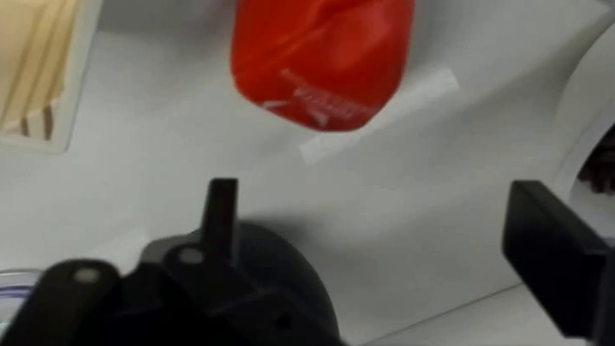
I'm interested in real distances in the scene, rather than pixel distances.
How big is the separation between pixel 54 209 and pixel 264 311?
7.68 inches

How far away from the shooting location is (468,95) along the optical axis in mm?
250

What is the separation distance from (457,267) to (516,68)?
0.124 meters

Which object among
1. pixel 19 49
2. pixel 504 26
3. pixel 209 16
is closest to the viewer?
pixel 19 49

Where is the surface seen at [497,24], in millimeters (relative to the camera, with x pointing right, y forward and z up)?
(67, 228, 53)

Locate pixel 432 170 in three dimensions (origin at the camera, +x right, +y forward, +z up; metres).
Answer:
(0.054, 0.277, 0.001)

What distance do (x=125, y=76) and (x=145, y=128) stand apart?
2.5 centimetres

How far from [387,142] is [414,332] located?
14.8cm

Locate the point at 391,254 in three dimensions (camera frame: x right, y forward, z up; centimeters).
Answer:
(4.1, 31.6, -4.0)

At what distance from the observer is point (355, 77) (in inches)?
6.84

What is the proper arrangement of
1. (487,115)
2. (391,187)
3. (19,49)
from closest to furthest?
(19,49), (487,115), (391,187)

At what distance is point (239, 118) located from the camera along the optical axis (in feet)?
0.793

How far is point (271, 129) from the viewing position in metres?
0.248

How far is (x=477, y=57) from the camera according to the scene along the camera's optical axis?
0.778 feet

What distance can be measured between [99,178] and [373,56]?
136 mm

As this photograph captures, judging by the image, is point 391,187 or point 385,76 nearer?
point 385,76

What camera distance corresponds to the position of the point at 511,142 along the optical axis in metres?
0.272

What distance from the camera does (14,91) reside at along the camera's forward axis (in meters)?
0.162

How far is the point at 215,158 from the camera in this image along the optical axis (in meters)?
0.255

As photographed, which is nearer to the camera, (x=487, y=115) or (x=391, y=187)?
(x=487, y=115)

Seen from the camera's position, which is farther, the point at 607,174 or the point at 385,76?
the point at 607,174

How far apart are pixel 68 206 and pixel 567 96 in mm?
202

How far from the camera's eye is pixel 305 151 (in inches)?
10.18
